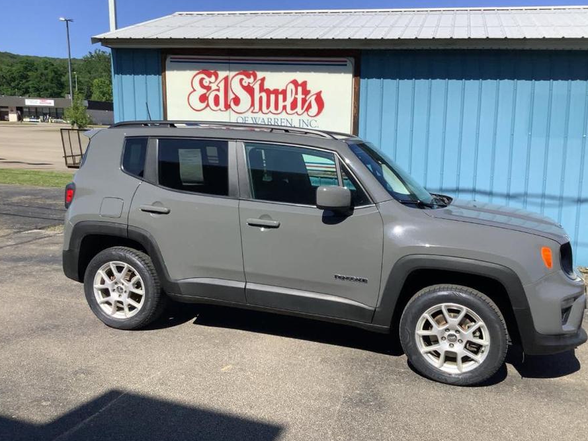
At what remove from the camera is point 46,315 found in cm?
521

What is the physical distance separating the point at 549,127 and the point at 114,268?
239 inches

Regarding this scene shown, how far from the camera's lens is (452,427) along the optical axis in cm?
338

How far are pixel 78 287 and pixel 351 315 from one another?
11.5ft

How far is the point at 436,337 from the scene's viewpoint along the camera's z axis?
159 inches

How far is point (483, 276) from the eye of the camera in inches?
151

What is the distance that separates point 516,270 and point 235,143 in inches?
94.0

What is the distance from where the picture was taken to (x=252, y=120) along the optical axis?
881 centimetres

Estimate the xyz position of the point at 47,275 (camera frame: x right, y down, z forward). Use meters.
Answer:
(-3.01, 0.67, 6.59)

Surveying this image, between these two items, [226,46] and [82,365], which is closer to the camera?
[82,365]

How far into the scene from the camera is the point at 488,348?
383 cm

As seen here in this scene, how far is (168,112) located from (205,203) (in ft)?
17.0

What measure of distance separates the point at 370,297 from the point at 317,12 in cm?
802

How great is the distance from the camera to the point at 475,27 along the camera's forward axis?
8.06 meters

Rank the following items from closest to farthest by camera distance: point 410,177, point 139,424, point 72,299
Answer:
point 139,424, point 410,177, point 72,299

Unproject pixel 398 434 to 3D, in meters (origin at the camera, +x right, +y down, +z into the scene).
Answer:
(0.64, 1.31, 3.29)

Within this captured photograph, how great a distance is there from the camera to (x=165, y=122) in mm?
4784

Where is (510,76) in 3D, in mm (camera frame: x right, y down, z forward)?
(3043, -2029, 7556)

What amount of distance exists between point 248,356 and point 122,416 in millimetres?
1211

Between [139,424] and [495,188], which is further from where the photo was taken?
[495,188]

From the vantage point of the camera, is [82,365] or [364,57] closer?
[82,365]

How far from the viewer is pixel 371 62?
8104 mm

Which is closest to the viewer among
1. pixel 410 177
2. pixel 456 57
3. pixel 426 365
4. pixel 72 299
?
pixel 426 365
